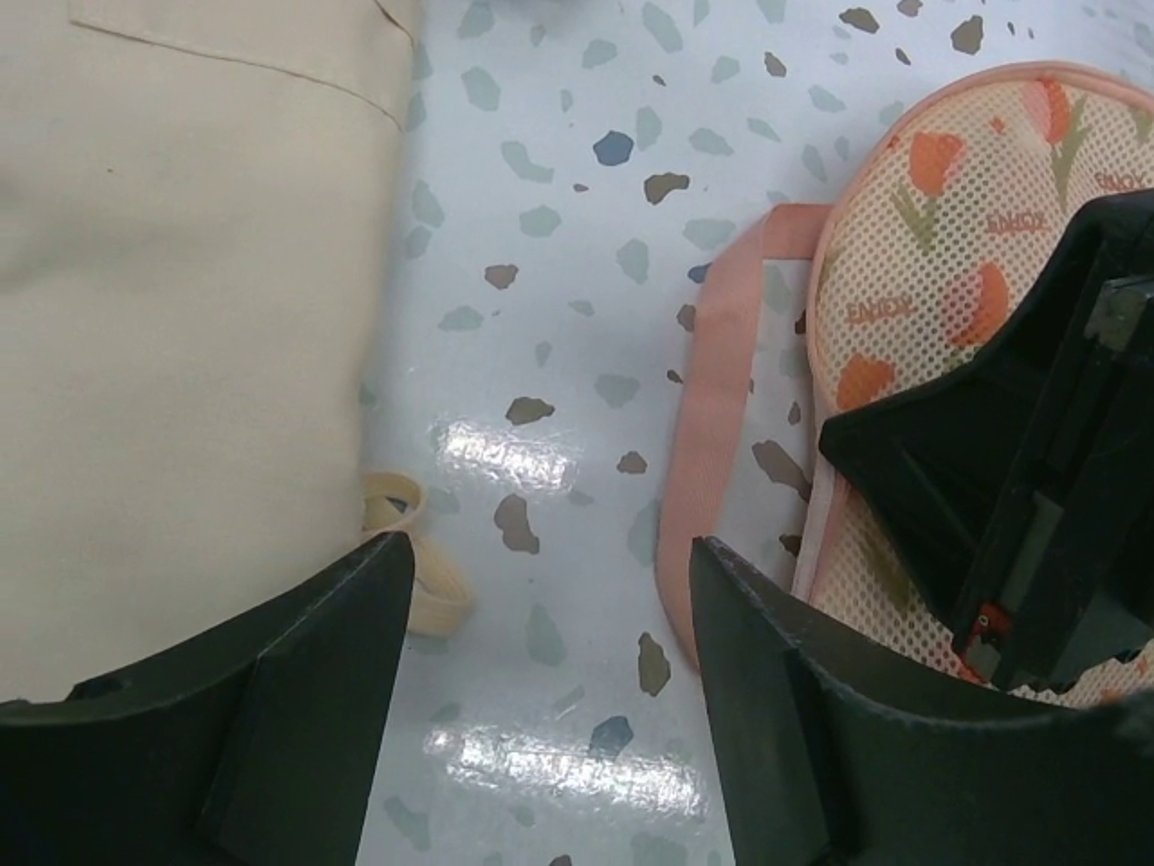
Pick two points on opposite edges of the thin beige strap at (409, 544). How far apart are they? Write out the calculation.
Physical size: about 4.9 cm
Edges: (376, 473), (452, 634)
Size in the image = sqrt((452 - 376)^2 + (634 - 473)^2) = 178 px
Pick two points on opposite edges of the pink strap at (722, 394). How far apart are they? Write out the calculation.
Physical size: about 14.2 cm
Edges: (663, 601), (777, 207)
Size in the image = sqrt((777 - 663)^2 + (601 - 207)^2) = 410 px
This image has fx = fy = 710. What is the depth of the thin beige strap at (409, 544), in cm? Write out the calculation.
Distance from the camera = focal length * physical size / size in the image = 710 * 4.9 / 178 = 19.5 cm
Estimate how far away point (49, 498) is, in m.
0.143
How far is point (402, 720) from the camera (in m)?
0.198
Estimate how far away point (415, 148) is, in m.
0.222
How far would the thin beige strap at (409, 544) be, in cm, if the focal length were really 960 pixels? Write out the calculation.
Distance from the camera = focal length * physical size / size in the image = 960 * 4.9 / 178 = 26.4 cm
